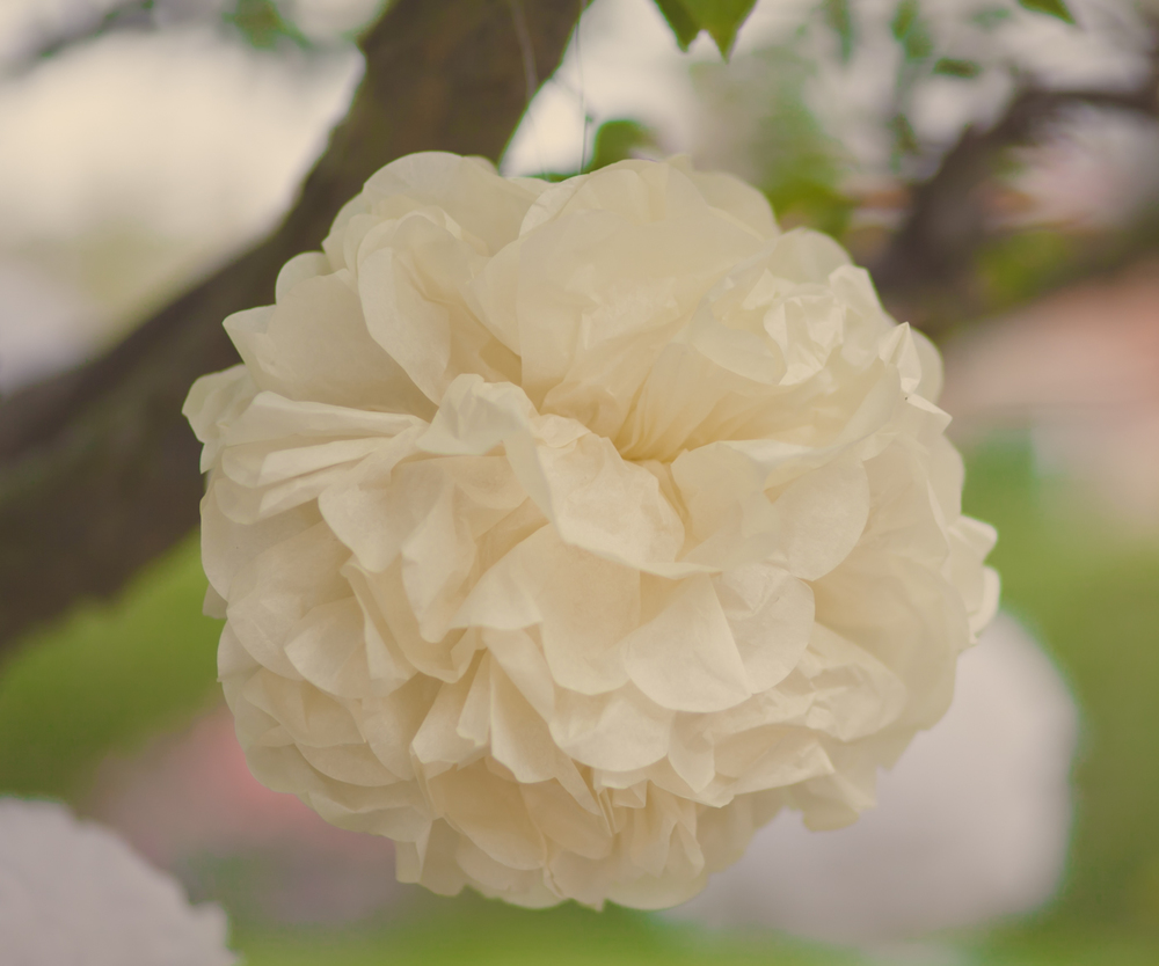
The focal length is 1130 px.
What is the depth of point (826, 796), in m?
0.400
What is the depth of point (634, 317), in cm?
34.9
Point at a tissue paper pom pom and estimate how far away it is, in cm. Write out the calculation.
Pixel: (580, 531)
Edges: (197, 432), (985, 617)
Apparent span = sqrt((985 - 197)^2 + (617 - 432)^2) = 809 px
Physical span: about 25.0 cm
Depth = focal length * physical span / apparent span = 1130 * 25.0 / 809 = 34.9 cm
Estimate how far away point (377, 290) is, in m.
0.343
